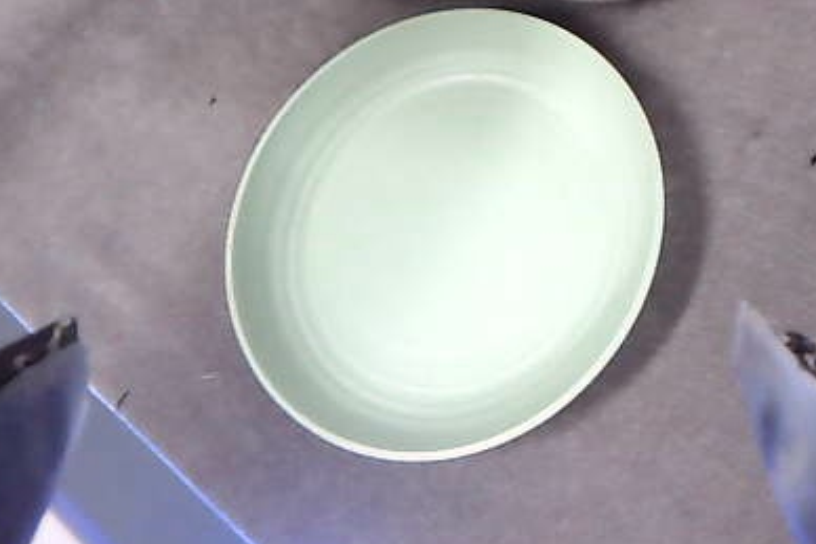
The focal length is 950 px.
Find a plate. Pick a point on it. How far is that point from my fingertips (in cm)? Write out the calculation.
Where the fingertips would meet: at (419, 345), depth ≈ 13.4 cm
Plate: at (446, 227), depth ≈ 41.4 cm
Ahead = object depth - fingertip depth = 41.4 - 13.4 = 28.0 cm
Right of the fingertips ≈ 1.2 cm
Down from the fingertips ≈ 0.3 cm
Straight-line distance = sqrt(ahead^2 + right^2 + down^2) = sqrt(28.0^2 + 1.2^2 + 0.3^2) = 28.0 cm
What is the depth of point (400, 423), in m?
0.385
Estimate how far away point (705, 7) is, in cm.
40.8
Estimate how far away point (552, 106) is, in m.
0.410
